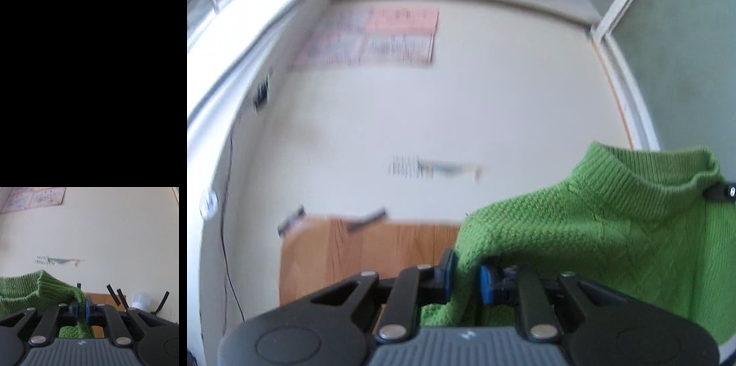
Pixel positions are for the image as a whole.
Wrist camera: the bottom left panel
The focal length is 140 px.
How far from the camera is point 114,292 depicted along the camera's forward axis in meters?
0.56

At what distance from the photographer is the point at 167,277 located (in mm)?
520

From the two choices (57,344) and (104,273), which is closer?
(57,344)

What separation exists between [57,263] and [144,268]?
386mm

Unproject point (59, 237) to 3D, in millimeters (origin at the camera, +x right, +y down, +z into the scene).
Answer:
(-149, -195, 686)

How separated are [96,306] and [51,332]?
4.6 cm

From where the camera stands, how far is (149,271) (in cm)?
54.6

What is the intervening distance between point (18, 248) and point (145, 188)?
81.0cm

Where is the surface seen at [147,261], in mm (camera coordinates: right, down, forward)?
(240, -63, 559)

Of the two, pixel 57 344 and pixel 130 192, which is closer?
pixel 57 344

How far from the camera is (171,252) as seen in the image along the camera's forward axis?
54.2 centimetres

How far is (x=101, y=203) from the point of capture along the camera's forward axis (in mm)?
695

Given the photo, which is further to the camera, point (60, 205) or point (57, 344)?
point (60, 205)

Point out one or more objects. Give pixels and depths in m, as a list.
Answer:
- wall (103, 227): 0.647 m

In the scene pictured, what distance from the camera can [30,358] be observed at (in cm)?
4.6

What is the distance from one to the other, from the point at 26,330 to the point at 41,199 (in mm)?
957

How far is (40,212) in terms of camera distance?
0.77m

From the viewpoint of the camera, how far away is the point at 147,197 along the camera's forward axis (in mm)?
648
